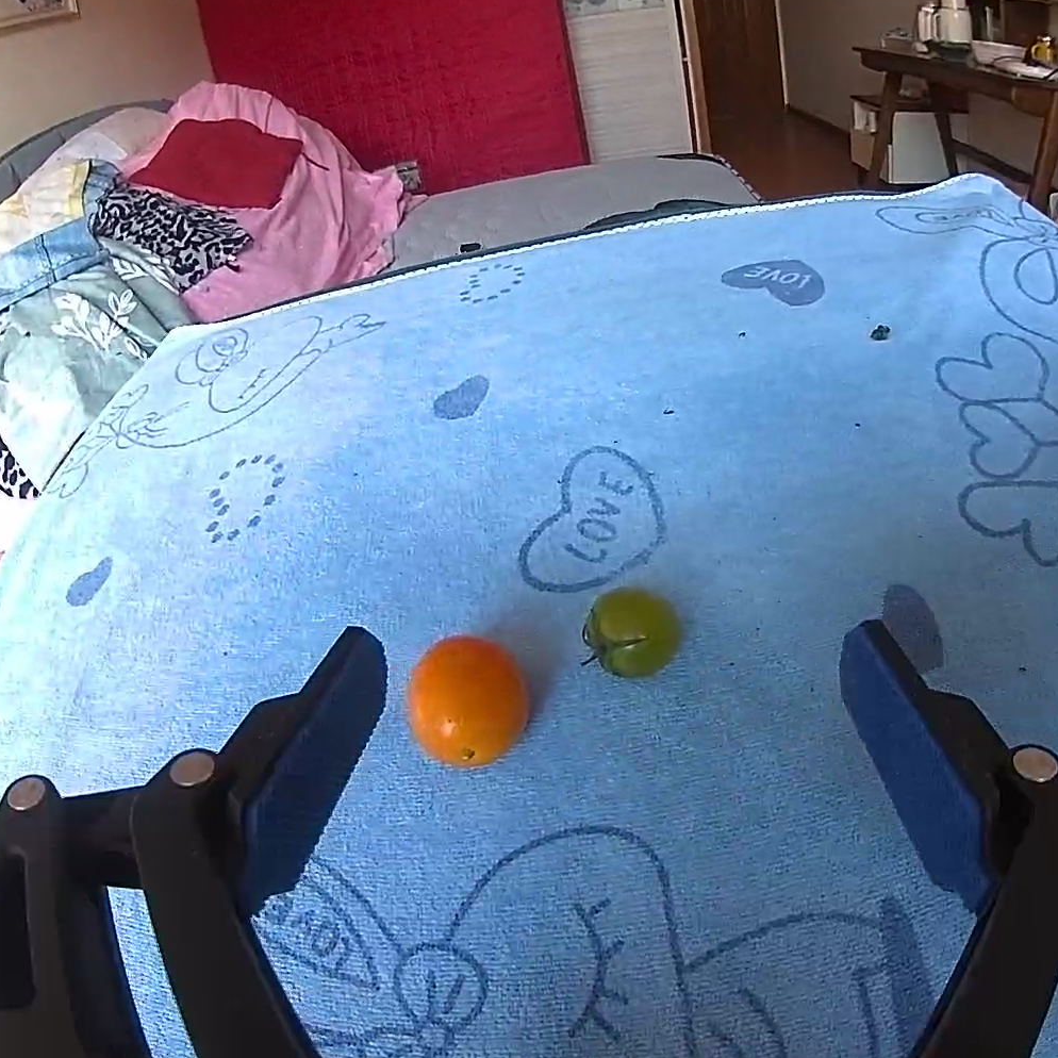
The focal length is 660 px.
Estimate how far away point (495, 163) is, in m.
2.787
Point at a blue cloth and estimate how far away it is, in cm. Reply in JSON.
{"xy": [675, 915], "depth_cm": 14.1}
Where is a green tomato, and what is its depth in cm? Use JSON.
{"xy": [633, 632], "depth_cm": 19.2}
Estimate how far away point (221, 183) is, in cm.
136.8
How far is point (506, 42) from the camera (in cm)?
248.2
